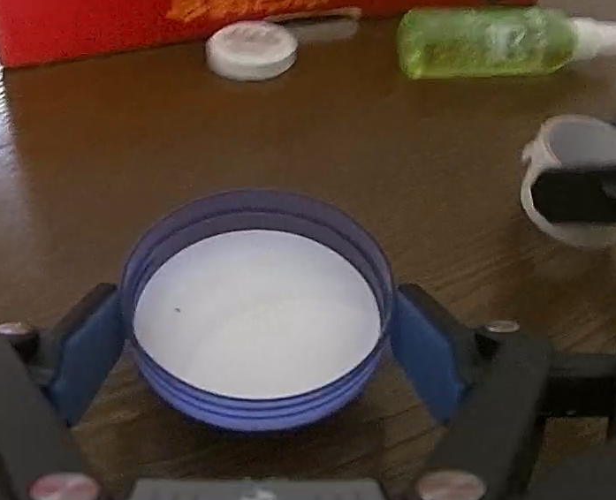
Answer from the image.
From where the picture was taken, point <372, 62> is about 312 millimeters away.
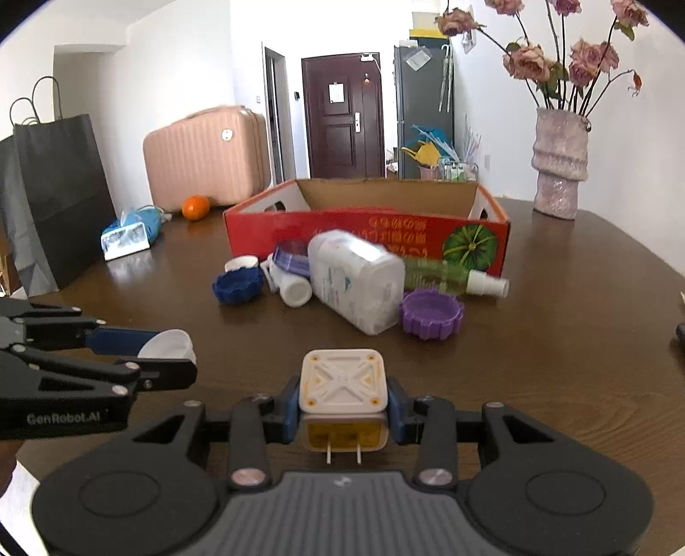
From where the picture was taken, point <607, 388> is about 179 millimeters away.
